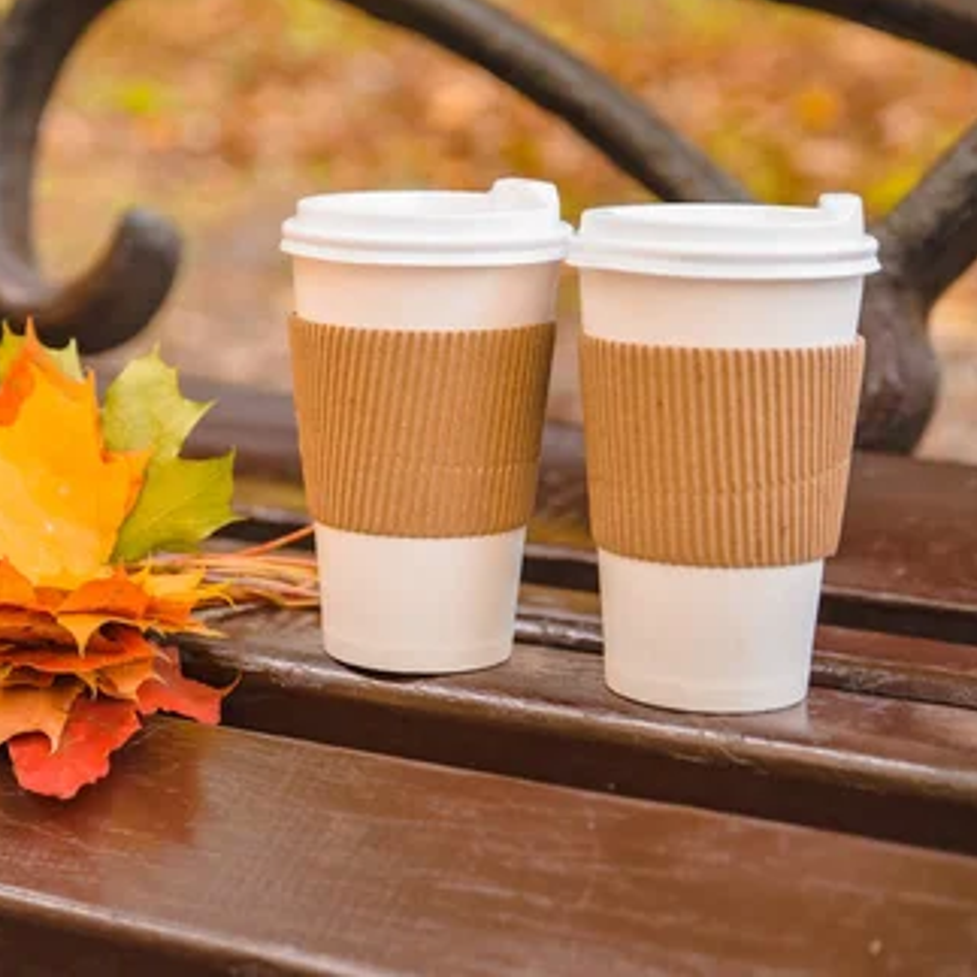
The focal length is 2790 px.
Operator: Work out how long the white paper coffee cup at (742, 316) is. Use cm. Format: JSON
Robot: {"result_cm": 14.9}
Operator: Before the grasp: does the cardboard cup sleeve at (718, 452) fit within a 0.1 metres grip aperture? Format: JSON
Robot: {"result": true}
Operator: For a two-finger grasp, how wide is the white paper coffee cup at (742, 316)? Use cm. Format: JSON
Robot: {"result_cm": 7.9}
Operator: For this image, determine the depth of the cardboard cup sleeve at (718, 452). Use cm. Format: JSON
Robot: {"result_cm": 82.3}
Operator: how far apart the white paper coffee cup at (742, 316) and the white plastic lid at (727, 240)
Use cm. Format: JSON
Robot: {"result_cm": 2.3}
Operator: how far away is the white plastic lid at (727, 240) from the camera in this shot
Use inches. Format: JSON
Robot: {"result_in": 31.8}
